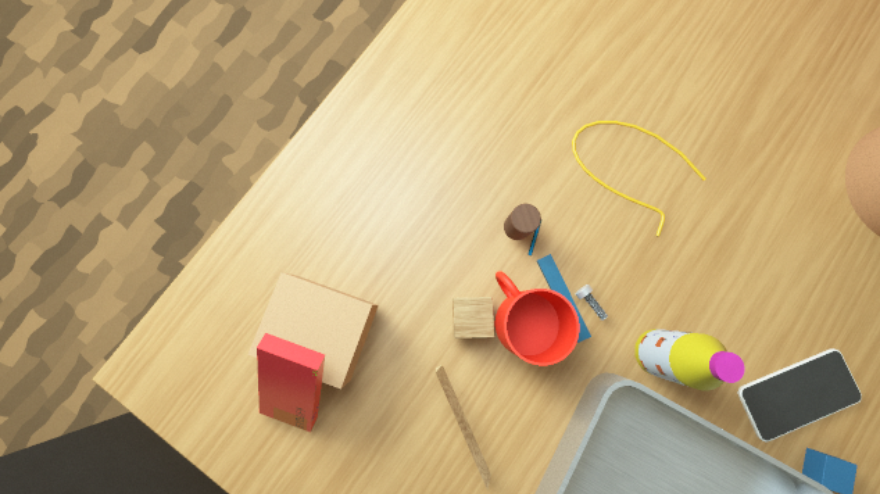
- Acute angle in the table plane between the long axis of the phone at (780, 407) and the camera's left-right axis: 21 deg
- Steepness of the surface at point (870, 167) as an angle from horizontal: 85 deg
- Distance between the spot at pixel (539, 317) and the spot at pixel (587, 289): 7.5 centimetres
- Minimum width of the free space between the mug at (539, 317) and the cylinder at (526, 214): 5.3 centimetres
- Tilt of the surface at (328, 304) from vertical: 90 deg
